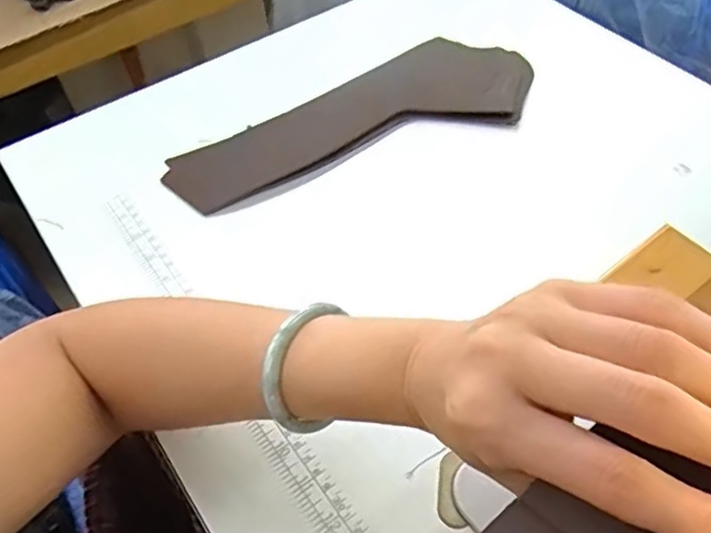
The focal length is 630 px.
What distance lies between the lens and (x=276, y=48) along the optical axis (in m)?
0.645

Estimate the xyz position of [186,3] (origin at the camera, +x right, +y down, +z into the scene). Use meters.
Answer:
(-0.185, -0.287, 0.683)

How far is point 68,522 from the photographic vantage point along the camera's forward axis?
0.496 meters

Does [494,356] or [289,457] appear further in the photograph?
[289,457]

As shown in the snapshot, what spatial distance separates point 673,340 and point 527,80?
17.13 inches

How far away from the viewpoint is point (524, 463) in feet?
0.583

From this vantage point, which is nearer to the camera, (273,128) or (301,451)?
(301,451)

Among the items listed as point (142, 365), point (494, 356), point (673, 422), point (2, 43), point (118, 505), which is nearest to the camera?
point (673, 422)

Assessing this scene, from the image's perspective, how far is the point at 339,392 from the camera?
0.267m

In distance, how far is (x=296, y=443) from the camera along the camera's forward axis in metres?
0.368

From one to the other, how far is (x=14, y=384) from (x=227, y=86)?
423 mm

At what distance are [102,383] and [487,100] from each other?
37.4 cm

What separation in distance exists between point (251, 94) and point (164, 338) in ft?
1.410

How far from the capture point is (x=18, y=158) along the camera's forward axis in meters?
0.553

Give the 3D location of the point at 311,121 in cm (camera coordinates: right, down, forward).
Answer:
(-3.7, -12.2, 52.6)

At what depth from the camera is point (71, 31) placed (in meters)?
0.626

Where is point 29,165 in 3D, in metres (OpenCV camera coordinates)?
(-0.296, -0.091, 0.569)

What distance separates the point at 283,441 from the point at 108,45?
498mm

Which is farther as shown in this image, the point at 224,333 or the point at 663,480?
the point at 224,333

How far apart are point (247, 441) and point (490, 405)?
8.78 inches

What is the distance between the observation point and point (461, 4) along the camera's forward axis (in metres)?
0.710

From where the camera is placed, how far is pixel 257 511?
346 mm

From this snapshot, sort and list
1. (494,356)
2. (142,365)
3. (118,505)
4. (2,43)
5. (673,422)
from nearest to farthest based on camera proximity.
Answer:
(673,422) < (494,356) < (142,365) < (118,505) < (2,43)
